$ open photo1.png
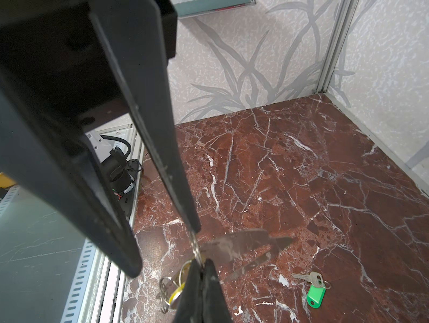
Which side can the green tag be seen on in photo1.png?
right
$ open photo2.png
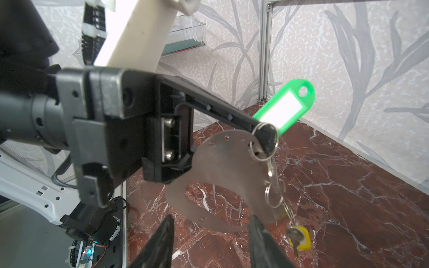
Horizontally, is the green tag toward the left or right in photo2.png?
right
